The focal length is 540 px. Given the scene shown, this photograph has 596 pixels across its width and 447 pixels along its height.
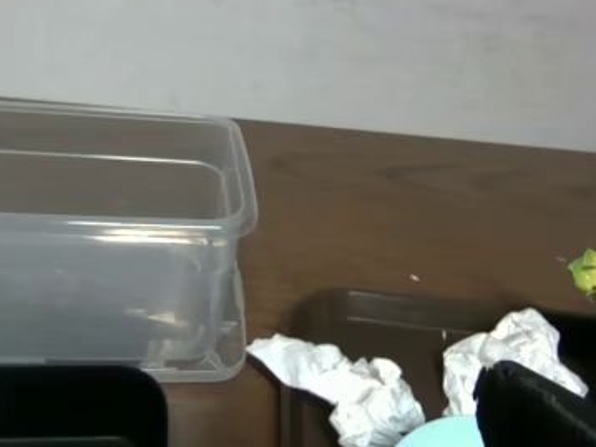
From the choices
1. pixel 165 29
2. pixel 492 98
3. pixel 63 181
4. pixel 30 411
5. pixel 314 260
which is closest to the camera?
pixel 30 411

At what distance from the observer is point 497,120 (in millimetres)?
643

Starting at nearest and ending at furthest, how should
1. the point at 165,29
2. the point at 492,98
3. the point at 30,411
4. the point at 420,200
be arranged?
the point at 30,411 < the point at 420,200 < the point at 165,29 < the point at 492,98

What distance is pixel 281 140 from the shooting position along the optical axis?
57.9 cm

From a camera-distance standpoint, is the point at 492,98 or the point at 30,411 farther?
the point at 492,98

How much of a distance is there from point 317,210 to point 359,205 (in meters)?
0.042

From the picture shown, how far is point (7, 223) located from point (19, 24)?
414mm

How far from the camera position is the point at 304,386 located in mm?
280

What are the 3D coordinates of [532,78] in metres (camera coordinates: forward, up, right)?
(0.618, 0.159, 0.254)

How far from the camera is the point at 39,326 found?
270 millimetres

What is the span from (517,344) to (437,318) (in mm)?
58

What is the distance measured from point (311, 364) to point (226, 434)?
0.183ft

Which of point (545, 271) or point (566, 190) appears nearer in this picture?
point (545, 271)

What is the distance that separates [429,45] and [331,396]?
0.435 meters

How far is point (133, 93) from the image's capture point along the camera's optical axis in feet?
1.932

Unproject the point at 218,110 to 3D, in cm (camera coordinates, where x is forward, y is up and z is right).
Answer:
(60.9, 13.0, -9.2)

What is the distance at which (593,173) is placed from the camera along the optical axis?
62.1 cm

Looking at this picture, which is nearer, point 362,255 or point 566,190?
point 362,255

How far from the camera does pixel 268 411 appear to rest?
289 mm

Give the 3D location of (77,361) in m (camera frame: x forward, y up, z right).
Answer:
(0.289, -0.077, -0.123)

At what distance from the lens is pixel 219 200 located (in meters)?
0.350

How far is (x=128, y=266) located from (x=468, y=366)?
0.193m

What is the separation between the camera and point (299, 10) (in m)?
0.556
